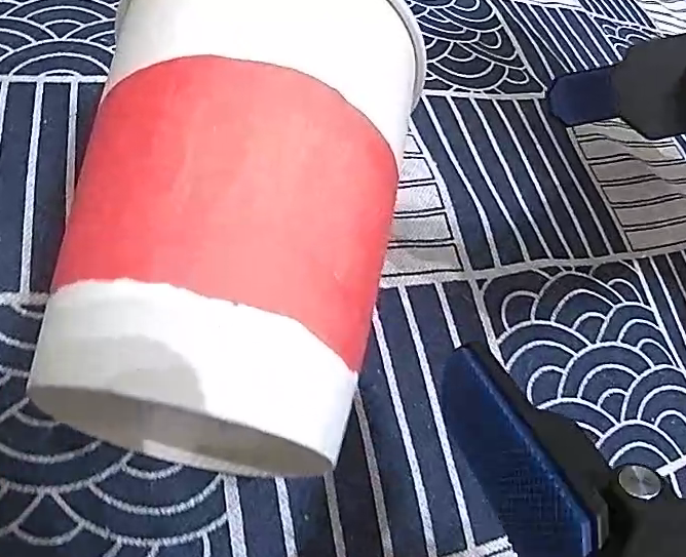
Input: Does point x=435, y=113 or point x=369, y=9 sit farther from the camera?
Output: point x=435, y=113
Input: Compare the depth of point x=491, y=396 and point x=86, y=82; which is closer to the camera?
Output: point x=491, y=396
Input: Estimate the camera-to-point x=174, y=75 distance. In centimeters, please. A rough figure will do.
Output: 10 cm
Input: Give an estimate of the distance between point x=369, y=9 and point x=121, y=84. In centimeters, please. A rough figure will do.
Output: 5 cm
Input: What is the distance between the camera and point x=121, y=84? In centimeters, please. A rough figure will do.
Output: 11 cm
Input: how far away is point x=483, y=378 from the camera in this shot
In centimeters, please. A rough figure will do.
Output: 11 cm
